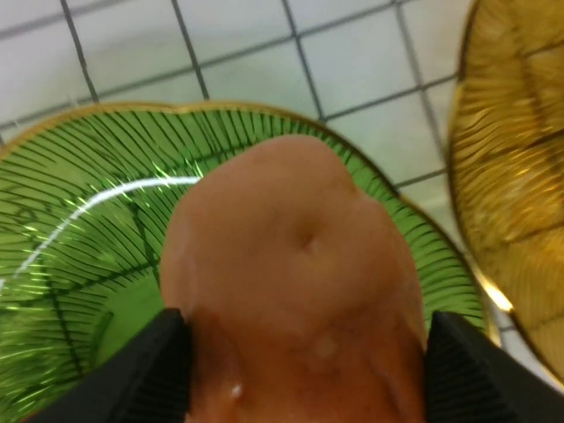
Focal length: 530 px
What is the distance between the camera and the spot at (551,366)? Use inches. Answer: Around 8 inches.
Which one's nearer, the spot at (510,398) or the spot at (60,30)? Answer: The spot at (510,398).
The spot at (425,222) or the spot at (4,298), farther from camera? Answer: The spot at (4,298).
Along the camera's optical axis, how much farther is the spot at (2,343) than the spot at (297,165)? Use inches. Answer: Around 5 inches.
Now find how far the spot at (425,222) is from the spot at (297,165). Use inches. Answer: Around 4 inches.
How far from the spot at (2,343) is the spot at (551,366)? Use inches. Answer: Around 9 inches.
